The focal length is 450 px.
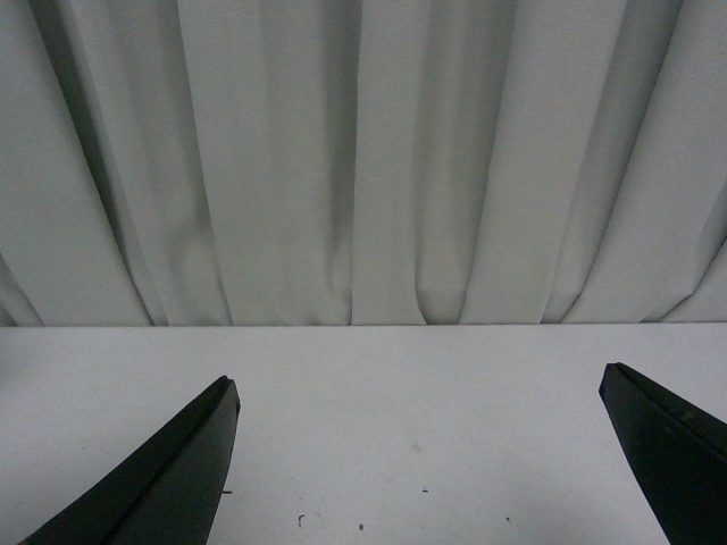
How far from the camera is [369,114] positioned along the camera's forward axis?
0.377 metres

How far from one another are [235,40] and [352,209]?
18.4cm

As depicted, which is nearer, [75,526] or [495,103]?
[75,526]

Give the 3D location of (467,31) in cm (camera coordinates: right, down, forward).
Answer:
(8.4, -20.0, 36.4)

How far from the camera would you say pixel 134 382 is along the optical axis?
1.571ft

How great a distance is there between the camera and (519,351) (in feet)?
1.689

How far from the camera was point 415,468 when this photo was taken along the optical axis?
1.266ft

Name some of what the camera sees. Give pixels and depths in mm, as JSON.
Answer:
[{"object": "grey curtain", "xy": [365, 159], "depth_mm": 402}]

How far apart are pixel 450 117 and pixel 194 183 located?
10.03 inches

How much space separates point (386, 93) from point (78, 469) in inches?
16.39

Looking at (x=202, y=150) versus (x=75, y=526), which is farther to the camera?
(x=202, y=150)

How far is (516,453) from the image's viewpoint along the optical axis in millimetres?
397

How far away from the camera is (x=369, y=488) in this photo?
369 mm

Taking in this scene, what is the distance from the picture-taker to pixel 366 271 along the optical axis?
0.493 m

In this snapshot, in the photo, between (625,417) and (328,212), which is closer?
(625,417)

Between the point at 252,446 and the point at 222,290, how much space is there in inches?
7.62

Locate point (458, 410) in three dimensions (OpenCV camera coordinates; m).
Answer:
(0.092, 0.129, 0.441)

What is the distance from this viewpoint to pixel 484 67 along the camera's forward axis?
38.0 cm
